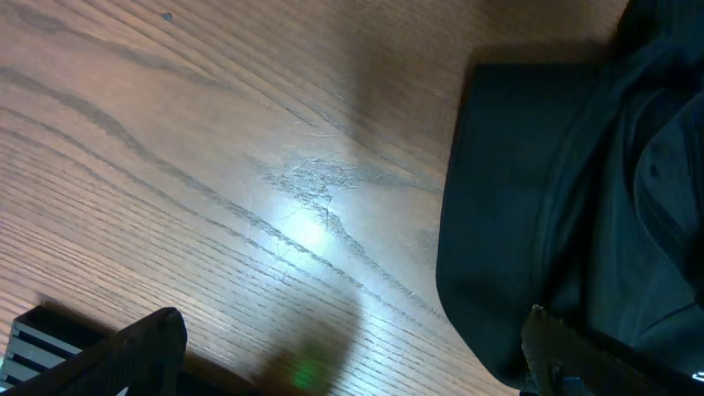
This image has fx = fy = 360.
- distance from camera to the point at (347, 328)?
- ~251 mm
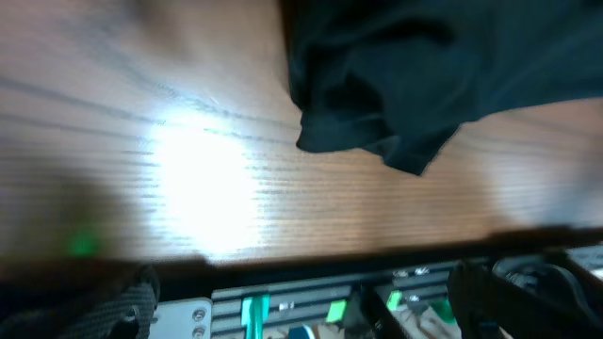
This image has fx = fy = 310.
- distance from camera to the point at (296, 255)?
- ~267 mm
